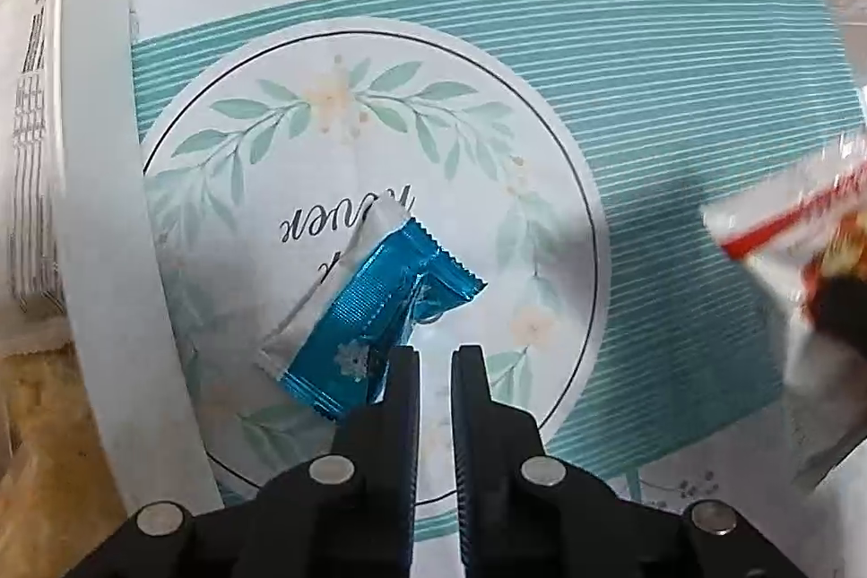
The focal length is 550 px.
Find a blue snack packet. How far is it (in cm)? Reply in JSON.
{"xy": [391, 282], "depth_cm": 19.4}
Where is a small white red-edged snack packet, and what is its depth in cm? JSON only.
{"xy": [854, 210], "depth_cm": 12.2}
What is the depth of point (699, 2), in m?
0.249
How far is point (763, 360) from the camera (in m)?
0.236
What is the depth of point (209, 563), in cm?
6.1
